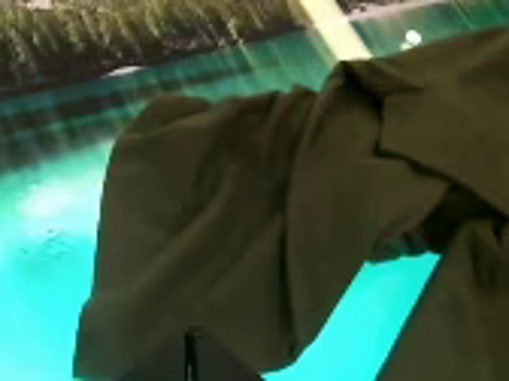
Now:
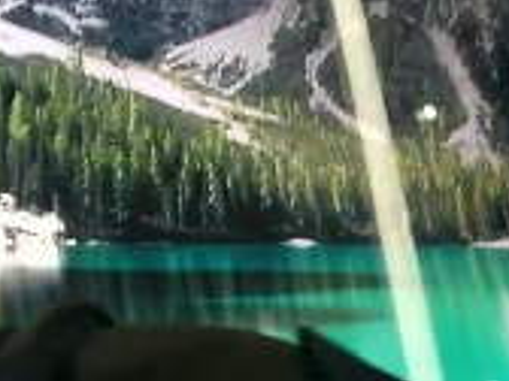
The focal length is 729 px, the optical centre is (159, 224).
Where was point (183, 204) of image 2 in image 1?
out of view
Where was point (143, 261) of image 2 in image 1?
out of view
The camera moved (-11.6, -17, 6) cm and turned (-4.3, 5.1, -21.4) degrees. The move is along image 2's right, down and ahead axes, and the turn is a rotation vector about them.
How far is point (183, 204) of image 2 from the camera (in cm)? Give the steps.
In image 1: out of view, so can't triangulate
Depth by eye ~ 40.6 cm
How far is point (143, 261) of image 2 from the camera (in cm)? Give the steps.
In image 1: out of view, so can't triangulate
Depth by eye ~ 38.6 cm
